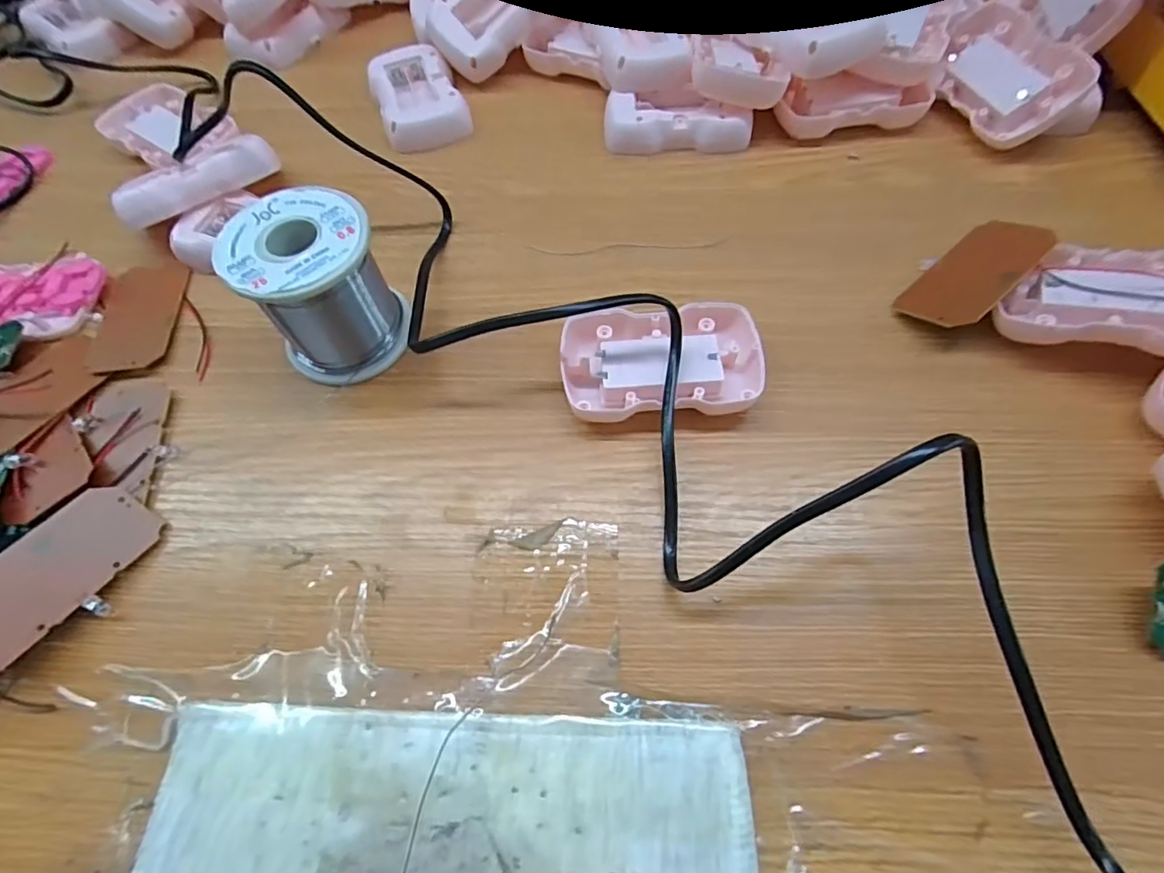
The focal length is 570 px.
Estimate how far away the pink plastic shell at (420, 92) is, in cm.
36.5
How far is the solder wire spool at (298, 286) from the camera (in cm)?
25.9
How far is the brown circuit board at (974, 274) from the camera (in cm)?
27.2
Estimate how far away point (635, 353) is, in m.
0.251
